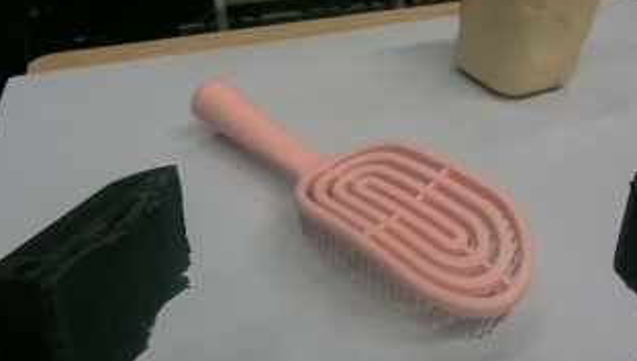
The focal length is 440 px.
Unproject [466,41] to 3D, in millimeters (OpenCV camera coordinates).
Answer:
(123, -115, 355)

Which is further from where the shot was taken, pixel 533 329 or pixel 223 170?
pixel 223 170

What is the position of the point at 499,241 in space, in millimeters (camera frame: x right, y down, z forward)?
(79, 27, 188)

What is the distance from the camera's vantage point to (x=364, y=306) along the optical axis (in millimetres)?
200

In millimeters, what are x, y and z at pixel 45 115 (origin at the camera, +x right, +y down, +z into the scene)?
(-196, -48, 337)

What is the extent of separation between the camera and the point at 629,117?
0.321m

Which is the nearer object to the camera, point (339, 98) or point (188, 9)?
point (339, 98)

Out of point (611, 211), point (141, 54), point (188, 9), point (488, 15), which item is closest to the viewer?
point (611, 211)

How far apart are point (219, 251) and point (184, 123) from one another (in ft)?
0.425

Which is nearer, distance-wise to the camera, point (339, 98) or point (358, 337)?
point (358, 337)

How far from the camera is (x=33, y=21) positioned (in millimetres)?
1396

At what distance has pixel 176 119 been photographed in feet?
1.078

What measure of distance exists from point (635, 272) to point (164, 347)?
6.79 inches

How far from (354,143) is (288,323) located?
0.141 m

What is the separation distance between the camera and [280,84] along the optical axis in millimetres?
368

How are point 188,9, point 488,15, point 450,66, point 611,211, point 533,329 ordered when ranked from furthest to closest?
point 188,9 → point 450,66 → point 488,15 → point 611,211 → point 533,329

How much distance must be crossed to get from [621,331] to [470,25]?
251 mm

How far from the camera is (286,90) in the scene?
35.9cm

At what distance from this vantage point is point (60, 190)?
269mm

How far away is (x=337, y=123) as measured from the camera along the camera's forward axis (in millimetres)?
320

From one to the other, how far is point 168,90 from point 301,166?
0.562 feet

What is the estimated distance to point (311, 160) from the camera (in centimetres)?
24.8

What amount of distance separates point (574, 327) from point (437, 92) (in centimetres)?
21.7
